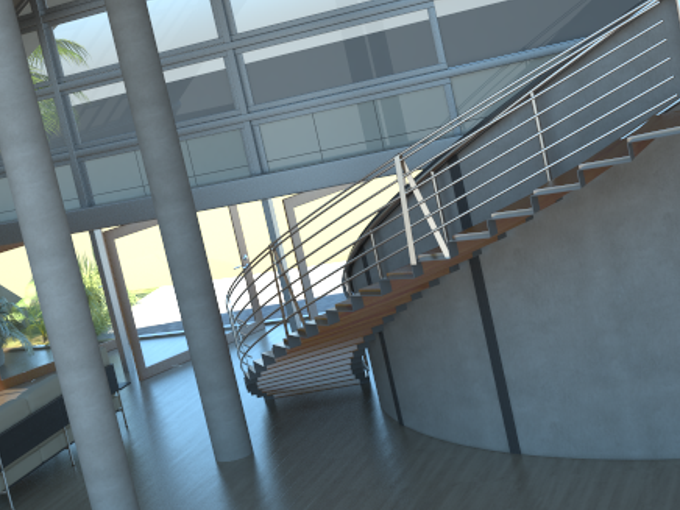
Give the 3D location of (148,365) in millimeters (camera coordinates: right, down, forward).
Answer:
(-2443, 1422, 17586)

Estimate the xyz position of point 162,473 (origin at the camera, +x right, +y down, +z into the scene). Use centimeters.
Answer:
(-171, 211, 1329)

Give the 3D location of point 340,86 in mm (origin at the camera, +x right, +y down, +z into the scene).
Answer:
(1, -1970, 16287)

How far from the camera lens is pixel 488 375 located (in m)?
11.8

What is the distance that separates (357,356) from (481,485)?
273cm

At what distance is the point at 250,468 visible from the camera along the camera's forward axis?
12868 mm

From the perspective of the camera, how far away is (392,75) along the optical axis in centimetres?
1609

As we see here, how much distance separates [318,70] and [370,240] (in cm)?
416

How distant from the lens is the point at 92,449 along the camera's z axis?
35.9 ft

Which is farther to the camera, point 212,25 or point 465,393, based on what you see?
point 212,25

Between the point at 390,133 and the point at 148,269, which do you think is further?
the point at 148,269

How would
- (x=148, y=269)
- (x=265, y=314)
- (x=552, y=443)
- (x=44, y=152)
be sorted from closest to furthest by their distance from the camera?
(x=44, y=152), (x=552, y=443), (x=148, y=269), (x=265, y=314)

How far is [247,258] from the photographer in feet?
62.0

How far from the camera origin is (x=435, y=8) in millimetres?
15847

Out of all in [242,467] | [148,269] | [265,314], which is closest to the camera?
[242,467]

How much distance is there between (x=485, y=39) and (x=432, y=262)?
600 centimetres

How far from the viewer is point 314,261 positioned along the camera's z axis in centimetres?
1657

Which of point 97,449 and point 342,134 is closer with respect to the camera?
point 97,449

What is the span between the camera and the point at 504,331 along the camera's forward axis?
37.7ft

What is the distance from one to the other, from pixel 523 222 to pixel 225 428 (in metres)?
3.93

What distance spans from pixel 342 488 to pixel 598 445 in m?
2.13

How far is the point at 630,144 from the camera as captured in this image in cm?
925

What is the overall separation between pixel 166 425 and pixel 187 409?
529mm
